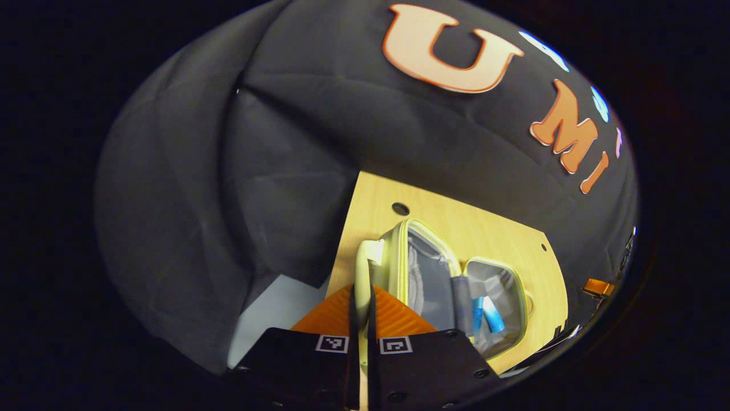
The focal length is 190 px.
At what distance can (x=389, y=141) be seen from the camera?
48.4 cm

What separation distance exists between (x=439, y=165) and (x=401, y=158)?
0.125 m

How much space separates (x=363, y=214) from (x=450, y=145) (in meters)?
0.340

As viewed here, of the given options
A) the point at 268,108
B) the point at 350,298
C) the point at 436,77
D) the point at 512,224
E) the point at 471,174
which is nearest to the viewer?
the point at 350,298

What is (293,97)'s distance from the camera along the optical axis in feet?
1.231

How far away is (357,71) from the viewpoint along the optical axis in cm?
31.6

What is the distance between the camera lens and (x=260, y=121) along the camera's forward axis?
0.419 m

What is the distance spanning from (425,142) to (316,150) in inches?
12.93

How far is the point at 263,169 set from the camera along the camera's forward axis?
0.525m

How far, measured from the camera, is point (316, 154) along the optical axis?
54.0 cm

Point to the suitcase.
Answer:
(433, 274)

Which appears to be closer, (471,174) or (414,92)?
(414,92)

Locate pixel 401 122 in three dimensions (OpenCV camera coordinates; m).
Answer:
(0.098, -0.260, 0.425)

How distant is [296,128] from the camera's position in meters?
0.458

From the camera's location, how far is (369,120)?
0.432m

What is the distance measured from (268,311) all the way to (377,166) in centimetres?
102.3

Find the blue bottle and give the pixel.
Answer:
[477,312]

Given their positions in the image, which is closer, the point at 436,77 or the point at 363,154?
the point at 436,77

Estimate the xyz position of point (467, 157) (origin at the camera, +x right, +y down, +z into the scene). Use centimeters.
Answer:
(31.8, -18.1, 47.4)
